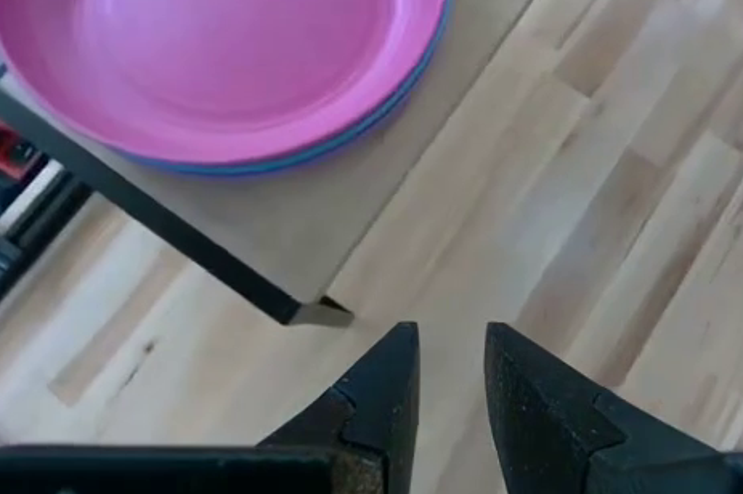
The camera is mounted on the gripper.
Would the gripper still be short of the pink plate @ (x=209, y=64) after advancing 22 centimetres in the direction it points? no
Relative to the gripper's current aim, how far over and up or down is the pink plate? Roughly 10.1 centimetres to the left and 5.7 centimetres up.
